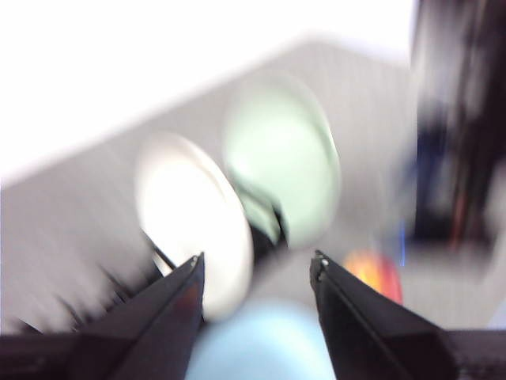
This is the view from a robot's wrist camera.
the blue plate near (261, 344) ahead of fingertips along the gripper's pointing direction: 23.6 cm
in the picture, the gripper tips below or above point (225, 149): below
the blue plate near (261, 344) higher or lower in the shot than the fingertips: lower
